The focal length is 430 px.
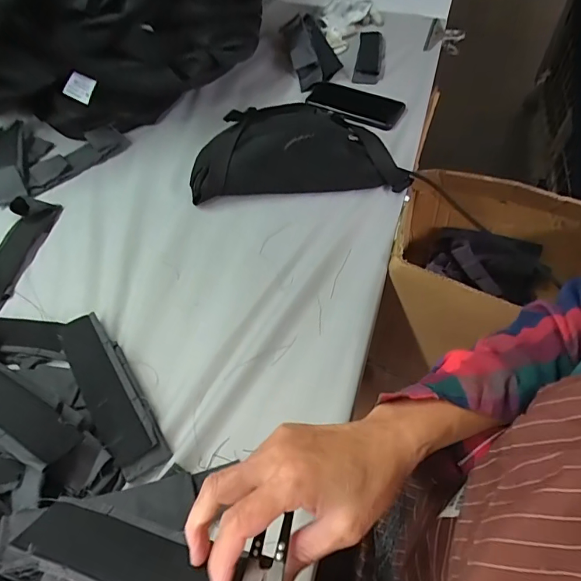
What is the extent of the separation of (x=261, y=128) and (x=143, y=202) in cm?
20.5

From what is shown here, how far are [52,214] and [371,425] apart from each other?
54.5cm

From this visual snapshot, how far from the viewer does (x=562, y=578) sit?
0.622 feet

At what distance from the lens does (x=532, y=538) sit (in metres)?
0.200

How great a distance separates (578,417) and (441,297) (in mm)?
300

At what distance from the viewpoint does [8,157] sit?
0.667m

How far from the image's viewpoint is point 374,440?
0.906ft

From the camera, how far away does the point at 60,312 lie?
512mm

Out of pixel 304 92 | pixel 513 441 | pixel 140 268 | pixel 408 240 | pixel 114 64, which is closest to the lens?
pixel 513 441

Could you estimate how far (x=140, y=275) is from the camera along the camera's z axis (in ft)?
1.818

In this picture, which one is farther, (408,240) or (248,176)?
(408,240)

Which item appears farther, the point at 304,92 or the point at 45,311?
the point at 304,92

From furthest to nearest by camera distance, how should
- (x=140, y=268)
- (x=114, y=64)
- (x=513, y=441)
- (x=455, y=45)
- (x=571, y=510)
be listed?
(x=455, y=45) → (x=114, y=64) → (x=140, y=268) → (x=513, y=441) → (x=571, y=510)

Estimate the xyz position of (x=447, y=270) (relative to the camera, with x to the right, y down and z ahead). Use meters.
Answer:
(0.377, -0.048, 1.026)

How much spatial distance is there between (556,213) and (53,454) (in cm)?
96.1

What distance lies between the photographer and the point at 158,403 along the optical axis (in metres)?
0.446

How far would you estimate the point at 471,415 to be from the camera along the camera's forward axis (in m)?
0.298

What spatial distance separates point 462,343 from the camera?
0.548 m

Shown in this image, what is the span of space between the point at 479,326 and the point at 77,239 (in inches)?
21.52

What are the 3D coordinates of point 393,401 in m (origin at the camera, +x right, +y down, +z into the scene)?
(0.074, 0.080, 0.308)

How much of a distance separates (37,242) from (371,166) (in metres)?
0.474

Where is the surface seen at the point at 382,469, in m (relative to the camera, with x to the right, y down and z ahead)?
(0.057, 0.111, 0.265)

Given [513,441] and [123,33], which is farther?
[123,33]
